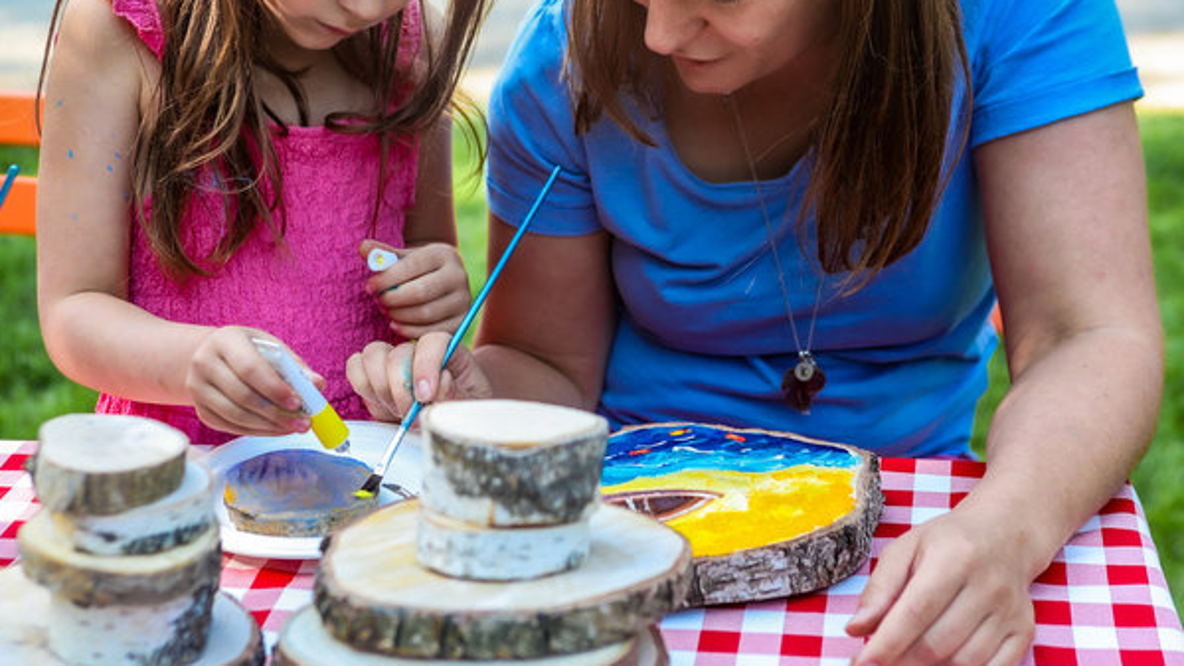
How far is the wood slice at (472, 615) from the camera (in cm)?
93.1
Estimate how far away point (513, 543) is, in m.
0.941
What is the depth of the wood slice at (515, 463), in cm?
93.0
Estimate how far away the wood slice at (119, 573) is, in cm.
94.3
